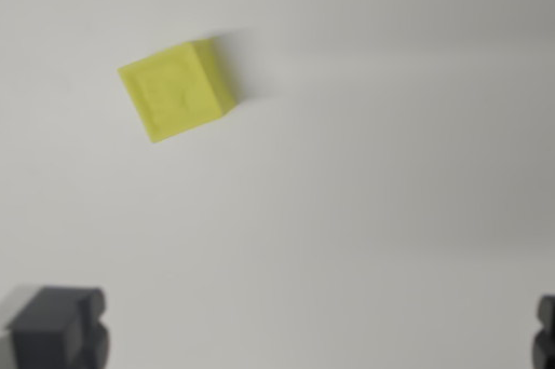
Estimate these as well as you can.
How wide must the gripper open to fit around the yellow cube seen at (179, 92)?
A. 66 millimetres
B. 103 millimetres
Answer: A
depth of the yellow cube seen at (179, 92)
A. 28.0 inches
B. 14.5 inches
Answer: B
